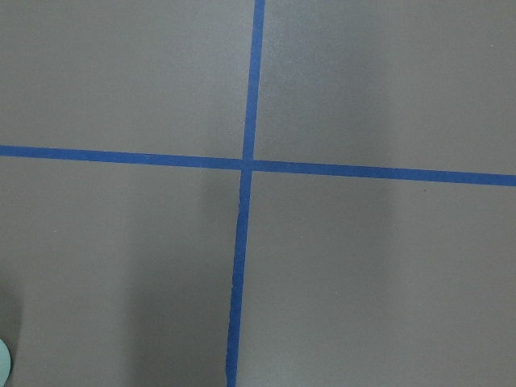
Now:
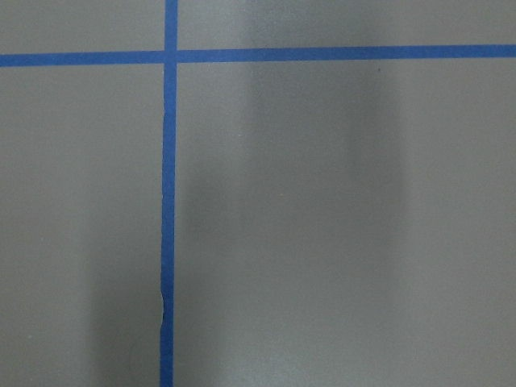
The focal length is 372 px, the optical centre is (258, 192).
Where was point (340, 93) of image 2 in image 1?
[375, 216]
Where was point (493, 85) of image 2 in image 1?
[503, 215]
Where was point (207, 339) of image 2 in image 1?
out of view
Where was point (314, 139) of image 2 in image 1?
[352, 253]
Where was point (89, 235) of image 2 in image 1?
[156, 326]
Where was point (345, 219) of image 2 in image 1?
[377, 325]
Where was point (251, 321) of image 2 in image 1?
out of view
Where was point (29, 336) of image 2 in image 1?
out of view
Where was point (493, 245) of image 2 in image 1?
[505, 355]
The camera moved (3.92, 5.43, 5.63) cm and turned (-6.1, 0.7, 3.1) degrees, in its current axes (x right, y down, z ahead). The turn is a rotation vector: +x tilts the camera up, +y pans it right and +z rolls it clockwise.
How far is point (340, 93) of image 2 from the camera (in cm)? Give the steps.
In image 1: (375, 216)
Lens distortion: small
Without the rotation = (375, 216) rotated by (6.1, -0.7, -3.1) degrees = (370, 170)
Disparity in y = 170 - 93 = 77 px
Pixels from centre = 170 - 192 = -22 px
Depth = (focal length * move down - pixels from centre * move ahead) / disparity = (372 * 5.43 - (-22) * 5.63) / 77 = (2019.96 - (-123.86)) / 77 = 2143.82 / 77 = 27.8 cm
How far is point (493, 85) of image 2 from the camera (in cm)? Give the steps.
In image 1: (503, 215)
Lens distortion: small
Without the rotation = (503, 215) rotated by (6.1, -0.7, -3.1) degrees = (497, 162)
Disparity in y = 162 - 85 = 77 px
Pixels from centre = 162 - 192 = -30 px
Depth = (focal length * move down - pixels from centre * move ahead) / disparity = (372 * 5.43 - (-30) * 5.63) / 77 = (2019.96 - (-168.9)) / 77 = 2188.86 / 77 = 28.4 cm
